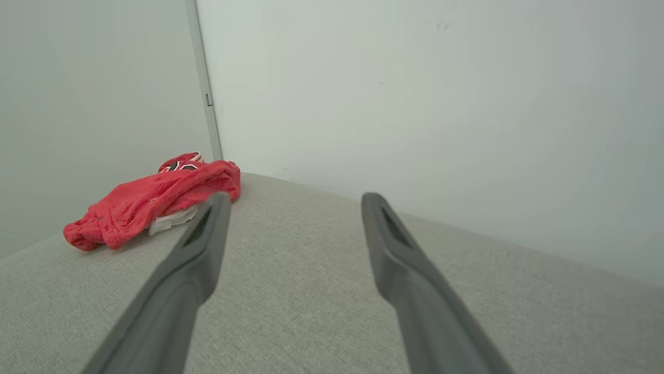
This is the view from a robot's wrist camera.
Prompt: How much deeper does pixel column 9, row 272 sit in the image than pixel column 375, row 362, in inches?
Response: 4 inches.

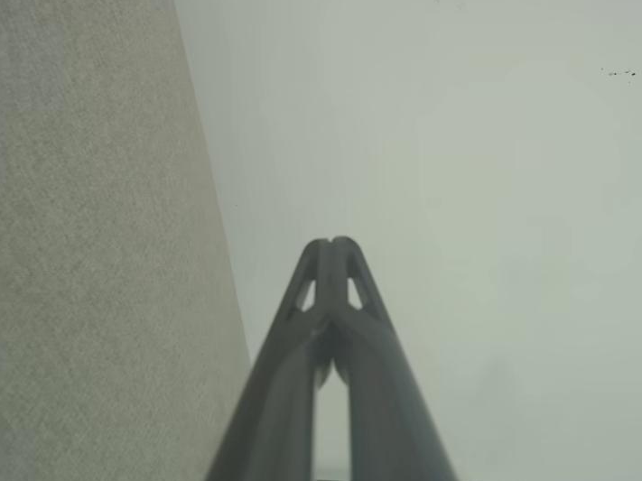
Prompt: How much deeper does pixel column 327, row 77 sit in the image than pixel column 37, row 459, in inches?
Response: 15 inches.

